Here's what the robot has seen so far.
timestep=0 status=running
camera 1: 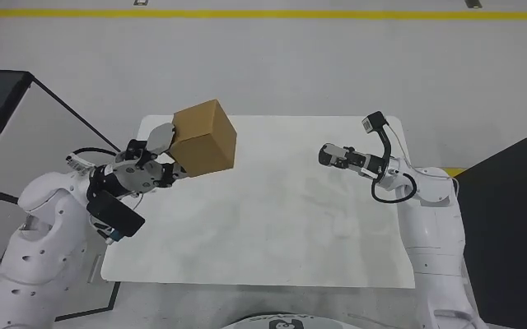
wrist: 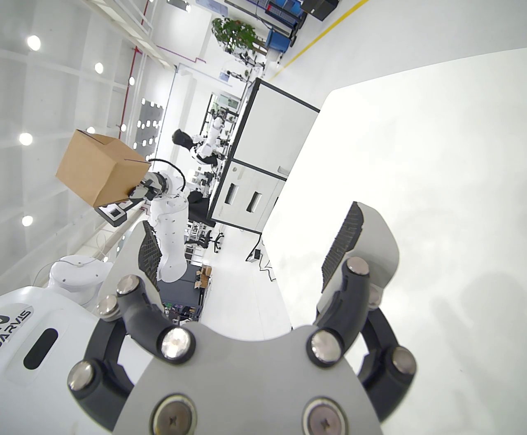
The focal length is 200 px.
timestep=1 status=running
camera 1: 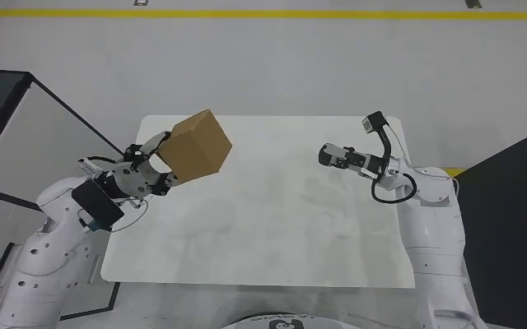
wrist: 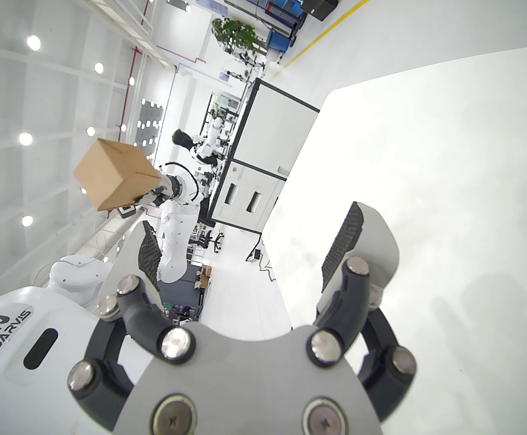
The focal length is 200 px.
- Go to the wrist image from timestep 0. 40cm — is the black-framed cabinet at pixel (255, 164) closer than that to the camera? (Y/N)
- N
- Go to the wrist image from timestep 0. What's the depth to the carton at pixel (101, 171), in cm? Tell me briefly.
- 27.4cm.
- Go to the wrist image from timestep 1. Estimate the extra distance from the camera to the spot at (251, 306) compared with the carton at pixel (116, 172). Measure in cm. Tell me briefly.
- 197.0cm, approximately.
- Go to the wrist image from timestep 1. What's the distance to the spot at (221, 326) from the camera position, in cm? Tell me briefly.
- Close to 292.8cm.
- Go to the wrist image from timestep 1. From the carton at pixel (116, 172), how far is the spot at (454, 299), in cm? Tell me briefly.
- Roughly 46.4cm.
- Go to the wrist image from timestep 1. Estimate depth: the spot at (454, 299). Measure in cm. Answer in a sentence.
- The camera is 20.4cm from the spot at (454, 299).
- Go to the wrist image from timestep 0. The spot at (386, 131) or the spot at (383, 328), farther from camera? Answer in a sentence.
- The spot at (386, 131) is further away.
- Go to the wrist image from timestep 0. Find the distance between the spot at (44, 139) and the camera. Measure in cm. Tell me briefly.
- 313.3cm.
